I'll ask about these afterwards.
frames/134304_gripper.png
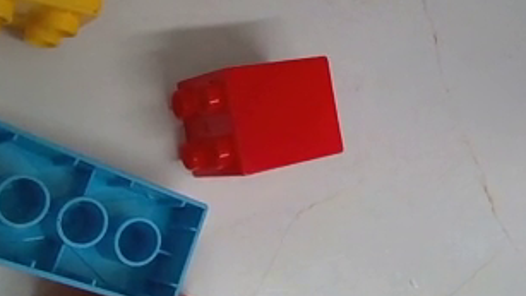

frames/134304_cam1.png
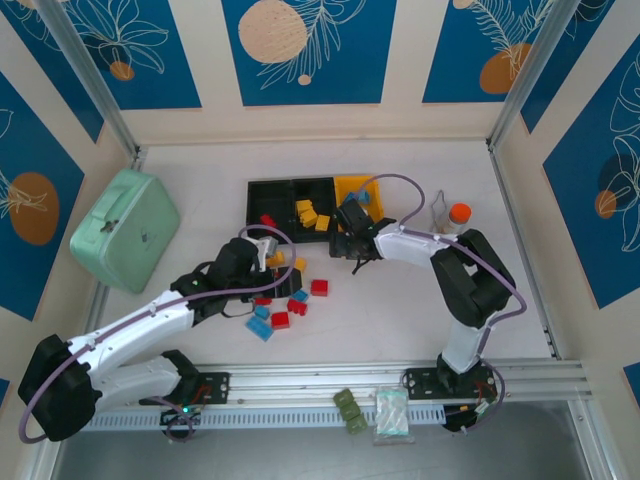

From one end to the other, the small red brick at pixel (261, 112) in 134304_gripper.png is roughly 0.050 m.
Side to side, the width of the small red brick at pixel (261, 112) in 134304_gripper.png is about 0.032 m.
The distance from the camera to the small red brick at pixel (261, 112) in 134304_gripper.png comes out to 0.199 m.
